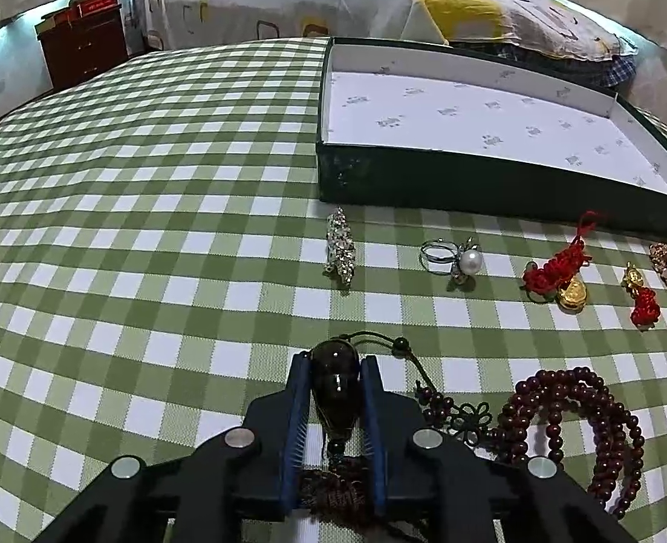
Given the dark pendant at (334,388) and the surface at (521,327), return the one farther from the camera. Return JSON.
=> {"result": "surface at (521,327)"}
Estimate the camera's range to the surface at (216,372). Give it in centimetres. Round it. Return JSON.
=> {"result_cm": 13}
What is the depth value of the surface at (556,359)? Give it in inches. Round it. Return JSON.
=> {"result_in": 5}
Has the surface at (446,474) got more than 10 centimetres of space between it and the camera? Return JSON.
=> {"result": false}
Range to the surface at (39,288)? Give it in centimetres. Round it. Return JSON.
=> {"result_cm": 15}
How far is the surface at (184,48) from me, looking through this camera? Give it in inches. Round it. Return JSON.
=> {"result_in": 45}
